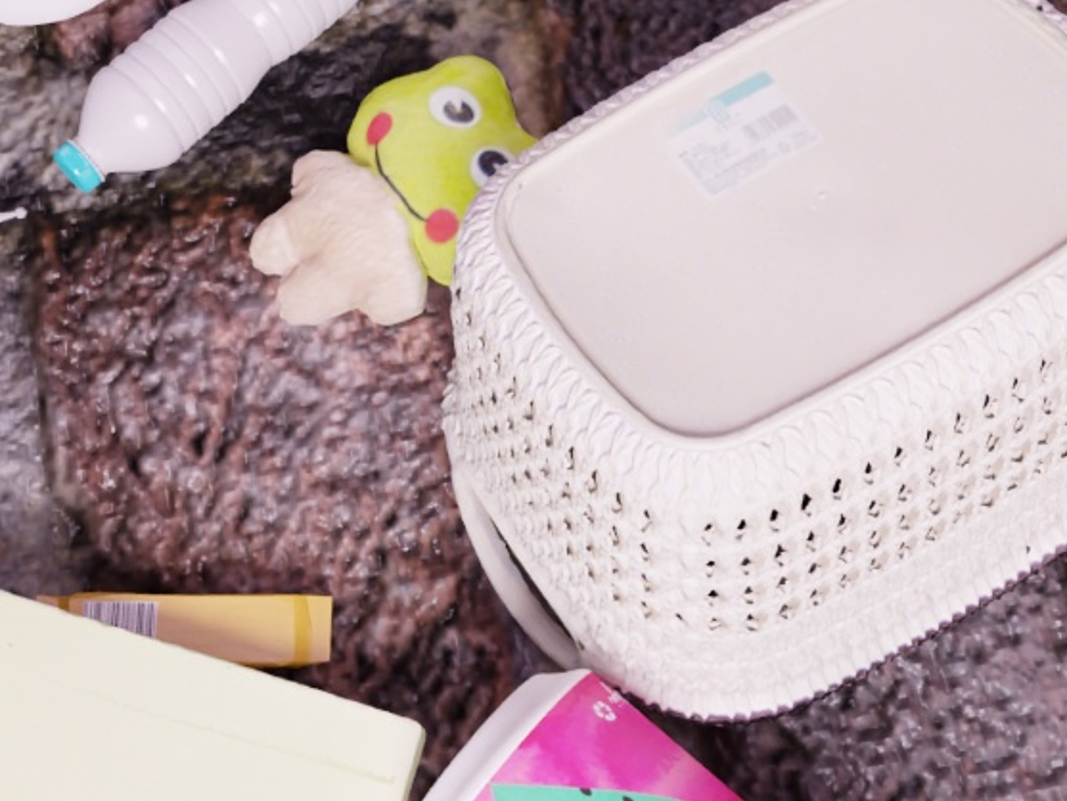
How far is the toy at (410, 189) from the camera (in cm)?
64.1
